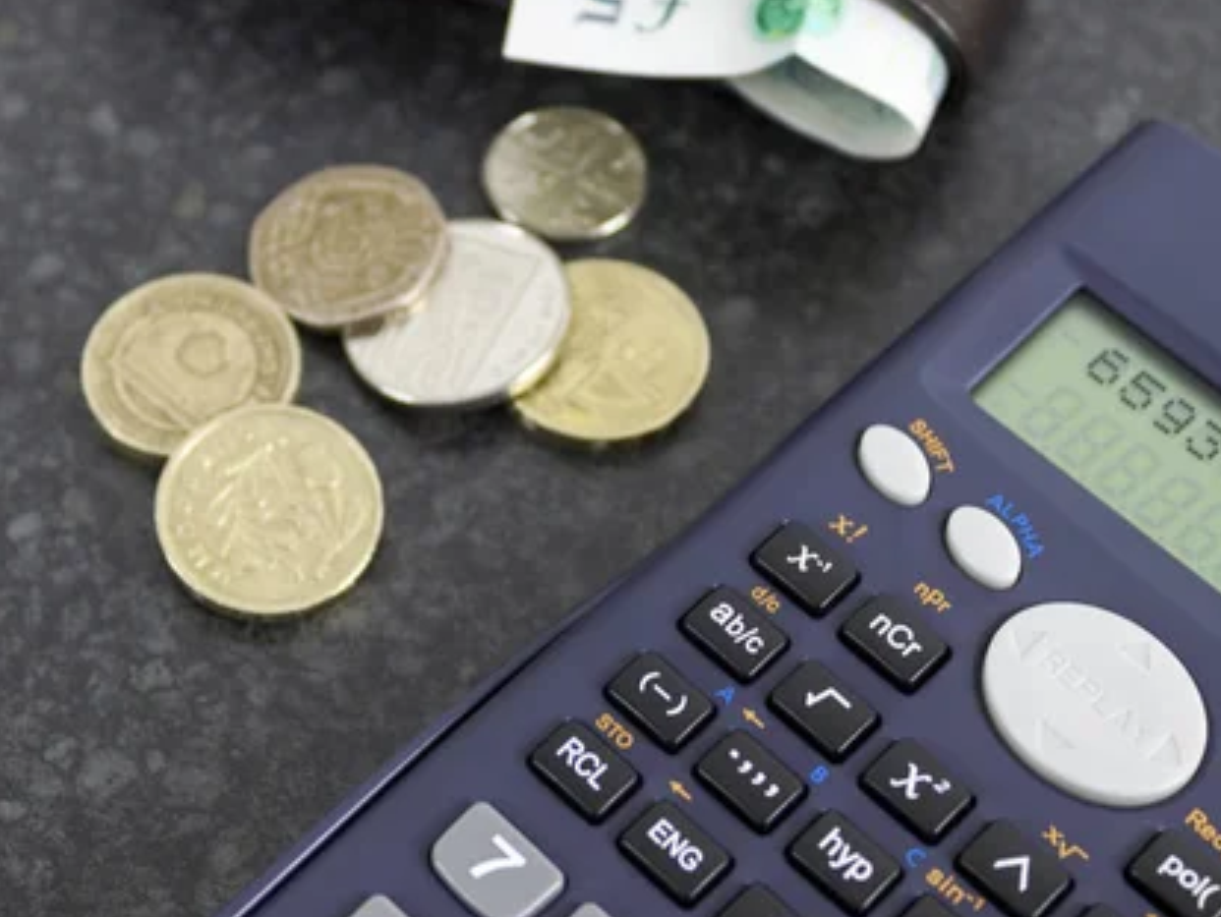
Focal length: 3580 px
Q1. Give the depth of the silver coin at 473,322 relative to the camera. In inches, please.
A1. I'd estimate 14.7 in.

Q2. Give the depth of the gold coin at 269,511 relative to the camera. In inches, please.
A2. I'd estimate 14.2 in.

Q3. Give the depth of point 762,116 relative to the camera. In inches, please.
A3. I'd estimate 15.5 in.

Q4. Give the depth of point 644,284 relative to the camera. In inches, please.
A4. I'd estimate 14.9 in.

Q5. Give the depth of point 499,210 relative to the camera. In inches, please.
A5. I'd estimate 15.1 in.

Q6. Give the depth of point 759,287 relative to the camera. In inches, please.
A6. I'd estimate 15.0 in.

